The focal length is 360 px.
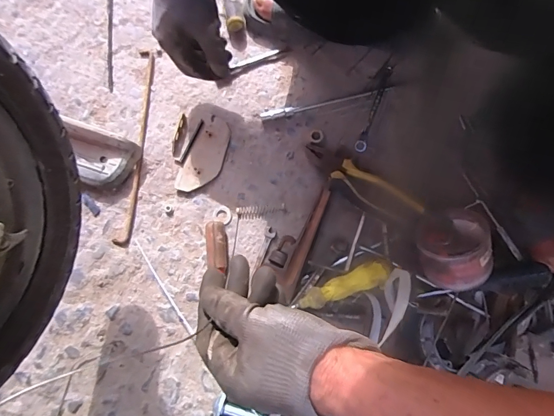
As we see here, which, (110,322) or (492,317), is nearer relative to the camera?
(492,317)

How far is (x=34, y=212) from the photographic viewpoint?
346 mm

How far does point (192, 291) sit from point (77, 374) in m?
0.19

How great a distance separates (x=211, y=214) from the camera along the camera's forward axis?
1.735 feet

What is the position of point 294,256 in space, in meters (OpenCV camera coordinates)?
(0.024, 0.064, 0.486)

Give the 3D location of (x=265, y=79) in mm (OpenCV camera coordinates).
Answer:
(-17, -200, 566)

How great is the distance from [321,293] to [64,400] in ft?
1.22

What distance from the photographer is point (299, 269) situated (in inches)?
19.00

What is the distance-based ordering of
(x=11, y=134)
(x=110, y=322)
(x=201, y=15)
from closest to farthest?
(x=11, y=134) → (x=201, y=15) → (x=110, y=322)

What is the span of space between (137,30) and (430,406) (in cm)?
63.8

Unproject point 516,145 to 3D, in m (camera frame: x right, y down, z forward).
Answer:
(0.358, -0.093, 0.532)

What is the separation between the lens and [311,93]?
56.8cm

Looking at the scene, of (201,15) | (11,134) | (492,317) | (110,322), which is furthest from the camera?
(110,322)

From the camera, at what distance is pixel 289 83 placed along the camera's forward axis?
22.27 inches

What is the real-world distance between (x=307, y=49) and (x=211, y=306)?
0.45 m

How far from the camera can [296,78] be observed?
0.57 meters

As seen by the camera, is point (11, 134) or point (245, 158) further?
point (245, 158)

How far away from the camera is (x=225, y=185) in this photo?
21.06 inches

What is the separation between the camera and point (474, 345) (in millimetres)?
467

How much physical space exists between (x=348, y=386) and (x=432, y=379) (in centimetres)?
5.2

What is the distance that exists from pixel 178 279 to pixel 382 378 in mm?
357

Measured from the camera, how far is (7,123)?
313 millimetres

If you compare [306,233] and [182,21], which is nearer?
[182,21]
